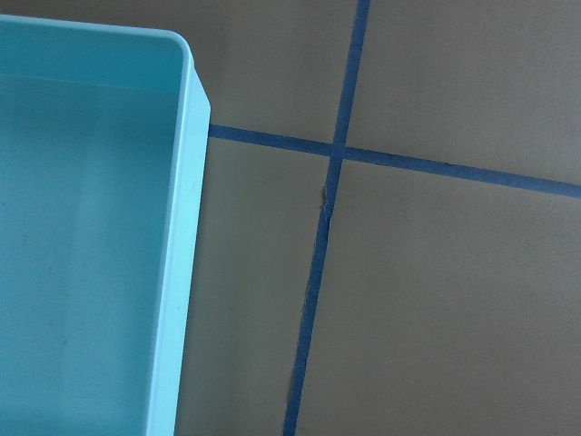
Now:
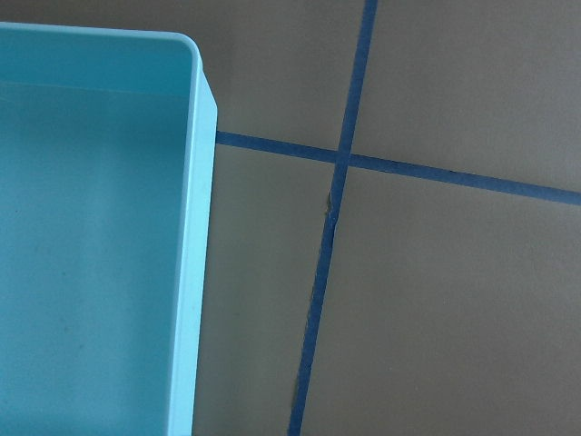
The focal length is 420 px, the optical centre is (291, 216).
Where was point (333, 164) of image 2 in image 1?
[328, 157]
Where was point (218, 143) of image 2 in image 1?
[211, 137]
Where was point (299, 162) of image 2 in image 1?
[293, 155]
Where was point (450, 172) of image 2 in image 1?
[446, 164]
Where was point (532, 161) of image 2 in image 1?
[528, 153]
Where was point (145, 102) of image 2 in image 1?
[137, 94]
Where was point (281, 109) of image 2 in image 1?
[275, 101]
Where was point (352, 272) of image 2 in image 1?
[347, 265]
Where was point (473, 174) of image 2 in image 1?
[468, 167]
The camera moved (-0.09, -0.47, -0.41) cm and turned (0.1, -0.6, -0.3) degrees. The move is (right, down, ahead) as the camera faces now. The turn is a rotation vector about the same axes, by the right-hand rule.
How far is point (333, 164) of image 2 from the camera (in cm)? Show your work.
Match in image 1: (328, 157)
Lens distortion: small
Corrected for the turn = (328, 157) rotated by (-0.1, 0.6, 0.3) degrees = (333, 158)
Shift in y = 158 - 164 = -6 px, too small to triangulate
Estimated depth ≈ 34.0 cm
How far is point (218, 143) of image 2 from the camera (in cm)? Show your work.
Match in image 1: (211, 137)
Lens distortion: small
Corrected for the turn = (211, 137) rotated by (-0.1, 0.6, 0.3) degrees = (216, 138)
Shift in y = 138 - 143 = -5 px, too small to triangulate
Estimated depth ≈ 34.2 cm
